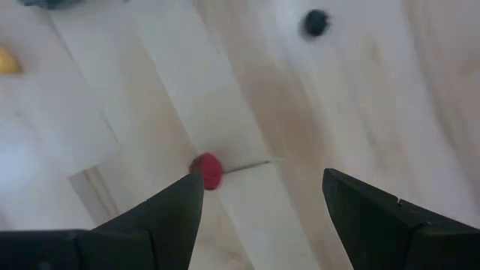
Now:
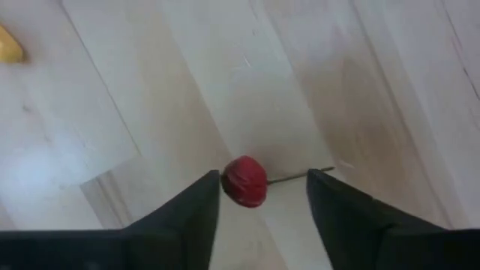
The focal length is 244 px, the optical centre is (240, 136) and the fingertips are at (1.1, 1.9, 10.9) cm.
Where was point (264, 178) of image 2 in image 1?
[220, 169]
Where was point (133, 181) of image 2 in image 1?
[116, 175]
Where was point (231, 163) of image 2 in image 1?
[196, 158]
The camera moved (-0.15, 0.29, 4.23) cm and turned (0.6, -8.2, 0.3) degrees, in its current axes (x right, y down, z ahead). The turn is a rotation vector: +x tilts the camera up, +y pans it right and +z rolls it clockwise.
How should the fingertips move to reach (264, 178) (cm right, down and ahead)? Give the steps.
Match in image 1: (220, 169)
Lens distortion: small
With the camera's turn undone = (220, 169) rotated by (-0.6, 8.2, -0.3) degrees = (255, 172)
Disparity in x = 255 - 264 = -9 px, too small to triangulate
Depth ~ 11.1 cm
Right of the camera = (x - centre x) * depth / focal length = (264 - 240) * 11.1 / 244 = 1.1 cm
Down from the camera = (y - centre y) * depth / focal length = (178 - 136) * 11.1 / 244 = 1.9 cm
From the fingertips = (right, down, depth) - fingertips = (1.1, 1.9, 11.1) - (1.1, 1.9, 10.9) = (0.0, 0.0, 0.2) cm
Would the fingertips close on that exact spot? yes
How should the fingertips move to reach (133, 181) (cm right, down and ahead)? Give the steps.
Match in image 1: (116, 175)
Lens distortion: small
With the camera's turn undone = (116, 175) rotated by (-0.6, 8.2, -0.3) degrees = (157, 176)
Disparity in x = 157 - 133 = 24 px
Pixels from centre = 157 - 240 = -83 px
Depth = (focal length * move right - pixels from centre * move ahead) / disparity = (244 * (-0.15) - (-83) * 4.23) / 24 = (-36.6 - (-351.09)) / 24 = 314.49 / 24 = 13.1 cm
Right of the camera = (x - centre x) * depth / focal length = (133 - 240) * 13.1 / 244 = -5.7 cm
Down from the camera = (y - centre y) * depth / focal length = (181 - 136) * 13.1 / 244 = 2.4 cm
From the fingertips = (right, down, depth) - fingertips = (-5.7, 2.4, 13.1) - (1.1, 1.9, 10.9) = (-6.8, 0.5, 2.2) cm
Would the fingertips close on that exact spot? no
